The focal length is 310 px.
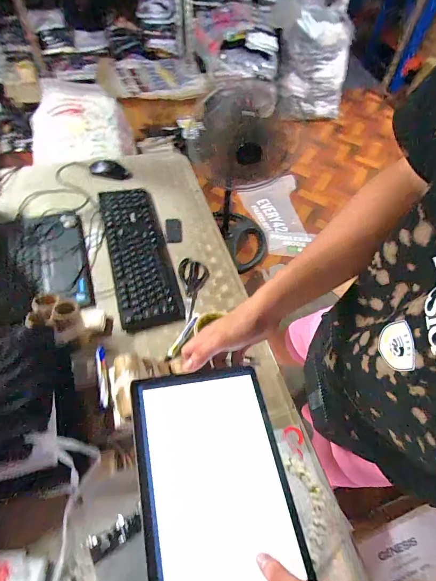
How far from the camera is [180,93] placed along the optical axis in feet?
8.213

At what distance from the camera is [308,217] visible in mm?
2242

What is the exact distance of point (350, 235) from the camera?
0.340 m

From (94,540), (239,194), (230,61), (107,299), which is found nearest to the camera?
(94,540)

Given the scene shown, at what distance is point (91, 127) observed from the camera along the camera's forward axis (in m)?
1.273

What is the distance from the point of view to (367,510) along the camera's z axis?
1.862ft

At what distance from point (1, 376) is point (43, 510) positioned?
23.3cm

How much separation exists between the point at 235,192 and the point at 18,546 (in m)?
2.022

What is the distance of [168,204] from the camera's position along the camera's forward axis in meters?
0.927

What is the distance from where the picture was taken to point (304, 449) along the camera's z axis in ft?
1.774

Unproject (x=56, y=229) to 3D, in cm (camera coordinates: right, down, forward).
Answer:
(-42.4, -15.5, 84.0)

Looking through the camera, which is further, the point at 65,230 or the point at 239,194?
the point at 239,194

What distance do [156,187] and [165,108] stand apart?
1786 mm

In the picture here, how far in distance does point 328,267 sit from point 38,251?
732mm

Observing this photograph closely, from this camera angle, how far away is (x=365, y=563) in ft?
1.648

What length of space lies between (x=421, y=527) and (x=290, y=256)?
62.07 inches

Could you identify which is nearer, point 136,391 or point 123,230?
point 136,391

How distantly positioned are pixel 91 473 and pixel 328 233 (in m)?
0.509

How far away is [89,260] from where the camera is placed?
0.795m

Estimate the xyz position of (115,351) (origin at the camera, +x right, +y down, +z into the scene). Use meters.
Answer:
(-0.220, 0.133, 0.657)

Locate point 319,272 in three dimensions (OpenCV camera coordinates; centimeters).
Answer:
(12.0, -2.0, 35.8)

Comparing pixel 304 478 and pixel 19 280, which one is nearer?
pixel 304 478

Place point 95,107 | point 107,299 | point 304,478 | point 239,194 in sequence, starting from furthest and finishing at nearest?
point 239,194 → point 95,107 → point 107,299 → point 304,478
